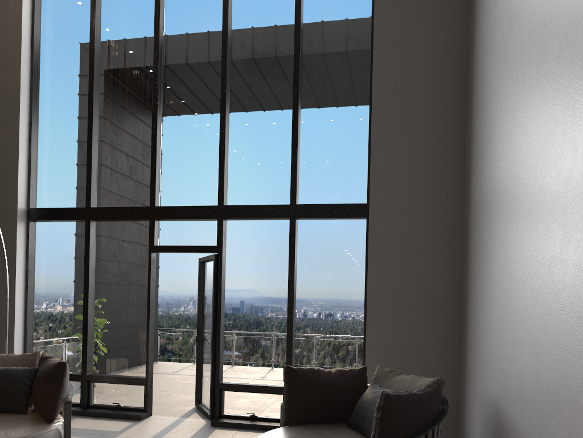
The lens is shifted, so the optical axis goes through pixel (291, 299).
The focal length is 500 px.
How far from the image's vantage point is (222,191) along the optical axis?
5.76 meters

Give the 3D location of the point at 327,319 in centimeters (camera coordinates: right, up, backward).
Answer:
(40, -21, -562)

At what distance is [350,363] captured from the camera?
556cm

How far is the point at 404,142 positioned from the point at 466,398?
8.71ft

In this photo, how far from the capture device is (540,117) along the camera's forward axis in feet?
7.98

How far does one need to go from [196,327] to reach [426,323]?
20063 millimetres

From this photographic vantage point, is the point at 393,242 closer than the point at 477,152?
No

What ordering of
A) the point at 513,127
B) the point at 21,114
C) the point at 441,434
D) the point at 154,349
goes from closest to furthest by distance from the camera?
the point at 513,127 → the point at 441,434 → the point at 21,114 → the point at 154,349

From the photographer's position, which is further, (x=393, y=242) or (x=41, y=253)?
(x=41, y=253)

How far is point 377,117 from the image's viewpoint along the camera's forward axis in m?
5.24

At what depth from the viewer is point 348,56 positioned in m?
5.58

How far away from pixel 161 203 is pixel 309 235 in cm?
187

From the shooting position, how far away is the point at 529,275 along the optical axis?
254cm

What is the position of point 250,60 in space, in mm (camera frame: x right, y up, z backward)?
(-475, 2795, -5810)

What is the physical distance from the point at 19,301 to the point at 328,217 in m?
3.97

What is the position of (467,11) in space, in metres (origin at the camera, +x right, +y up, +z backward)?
(1.79, 2.94, -5.07)

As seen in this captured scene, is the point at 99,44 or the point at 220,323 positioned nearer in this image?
the point at 220,323

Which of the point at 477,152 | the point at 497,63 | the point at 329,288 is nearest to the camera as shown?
the point at 497,63

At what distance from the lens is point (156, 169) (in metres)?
5.93

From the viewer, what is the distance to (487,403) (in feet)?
11.8

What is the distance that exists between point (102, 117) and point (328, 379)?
442 cm

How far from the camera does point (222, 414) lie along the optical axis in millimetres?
5792

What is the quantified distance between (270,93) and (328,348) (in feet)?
9.83
